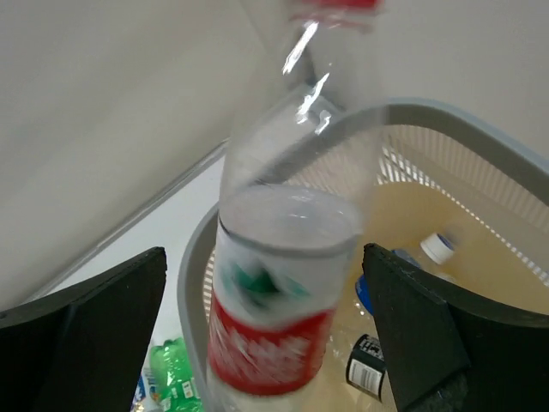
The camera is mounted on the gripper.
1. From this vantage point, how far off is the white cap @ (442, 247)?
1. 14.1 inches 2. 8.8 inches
1
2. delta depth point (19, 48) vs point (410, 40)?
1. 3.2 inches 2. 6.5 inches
1
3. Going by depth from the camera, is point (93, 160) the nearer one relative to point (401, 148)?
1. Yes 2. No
2
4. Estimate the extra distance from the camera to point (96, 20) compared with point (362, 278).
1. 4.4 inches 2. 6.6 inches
1
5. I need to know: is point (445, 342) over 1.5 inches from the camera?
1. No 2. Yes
2
